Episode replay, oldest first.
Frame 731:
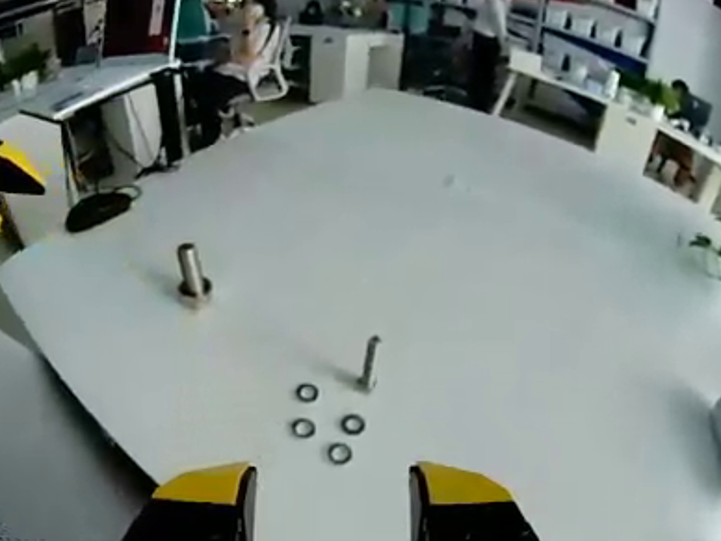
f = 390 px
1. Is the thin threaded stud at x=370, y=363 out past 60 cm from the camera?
no
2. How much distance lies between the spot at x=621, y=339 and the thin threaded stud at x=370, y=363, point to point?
31.5 cm or so.
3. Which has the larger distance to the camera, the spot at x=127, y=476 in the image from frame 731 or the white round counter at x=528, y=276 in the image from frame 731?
The white round counter at x=528, y=276 in the image from frame 731 is more distant.
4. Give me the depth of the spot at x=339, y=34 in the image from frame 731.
That's 360.2 cm.
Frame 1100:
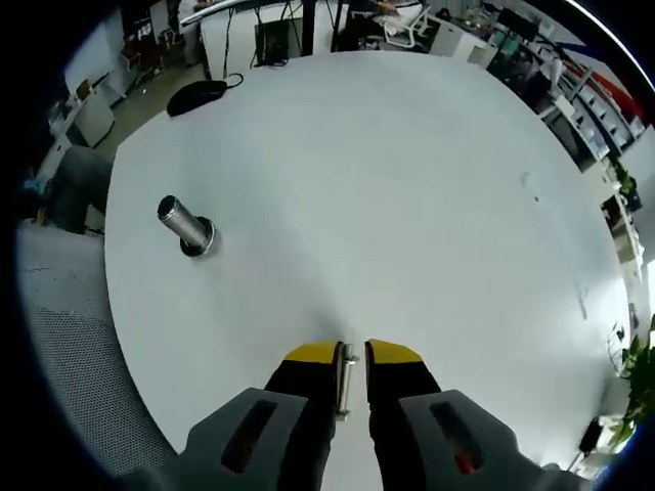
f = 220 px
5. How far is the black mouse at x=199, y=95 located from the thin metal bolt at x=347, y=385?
They're about 40.5 cm apart.
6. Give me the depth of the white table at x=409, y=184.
It's 20.6 cm away.
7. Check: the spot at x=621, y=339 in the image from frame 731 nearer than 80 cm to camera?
yes
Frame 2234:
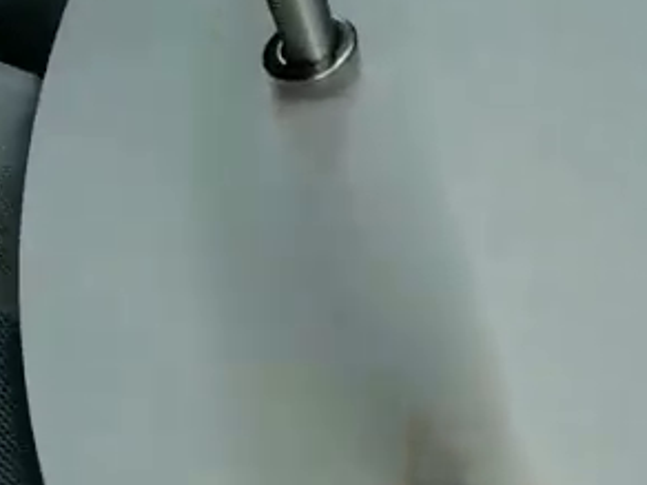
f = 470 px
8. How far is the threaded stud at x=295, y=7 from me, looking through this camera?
Somewhere near 14.2 cm.
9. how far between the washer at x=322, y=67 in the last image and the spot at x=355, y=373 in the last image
It's about 10.8 cm.
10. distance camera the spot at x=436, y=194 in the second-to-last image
It's roughly 20.6 cm from the lens.
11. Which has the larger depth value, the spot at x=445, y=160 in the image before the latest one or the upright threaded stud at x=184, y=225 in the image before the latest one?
The spot at x=445, y=160 in the image before the latest one sits farther back.
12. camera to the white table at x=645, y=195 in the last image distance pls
14.0 cm or so.
